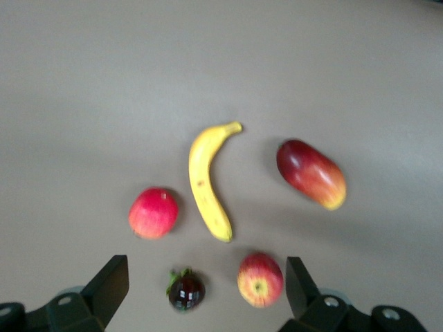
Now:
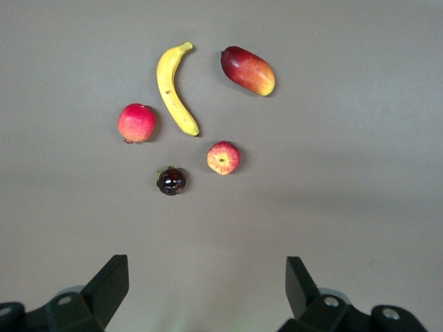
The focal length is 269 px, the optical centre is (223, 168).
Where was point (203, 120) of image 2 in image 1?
[239, 220]
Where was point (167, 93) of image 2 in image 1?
[198, 184]
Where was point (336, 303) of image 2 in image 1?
on the gripper
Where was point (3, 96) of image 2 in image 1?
[2, 148]
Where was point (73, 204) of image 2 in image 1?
[59, 290]
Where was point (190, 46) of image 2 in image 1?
[238, 128]
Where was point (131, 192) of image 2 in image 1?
[133, 290]
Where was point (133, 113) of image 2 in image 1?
[151, 205]
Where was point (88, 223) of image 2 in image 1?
hidden
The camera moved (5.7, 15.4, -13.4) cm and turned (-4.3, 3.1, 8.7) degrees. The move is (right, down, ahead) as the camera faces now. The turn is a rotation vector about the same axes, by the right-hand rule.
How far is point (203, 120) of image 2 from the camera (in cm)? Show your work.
In image 1: (239, 220)
Lens distortion: small
With the camera's turn undone = (239, 220) rotated by (4.3, -3.1, -8.7) degrees = (230, 197)
Disparity in y = 197 − 120 = 77 px
Pixels from centre = 197 − 168 = 29 px
Depth = (focal length × move down − pixels from centre × move ahead) ÷ disparity = (269 × 15.4 − 29 × (-13.4)) ÷ 77 = (4142.6 − (-388.6)) ÷ 77 = 4531.2 ÷ 77 = 58.8 cm
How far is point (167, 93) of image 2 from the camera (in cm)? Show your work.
In image 1: (198, 184)
Lens distortion: small
With the camera's turn undone = (198, 184) rotated by (4.3, -3.1, -8.7) degrees = (185, 169)
Disparity in y = 169 − 93 = 76 px
Pixels from centre = 169 − 168 = 1 px
Depth = (focal length × move down − pixels from centre × move ahead) ÷ disparity = (269 × 15.4 − 1 × (-13.4)) ÷ 76 = (4142.6 − (-13.4)) ÷ 76 = 4156 ÷ 76 = 54.7 cm
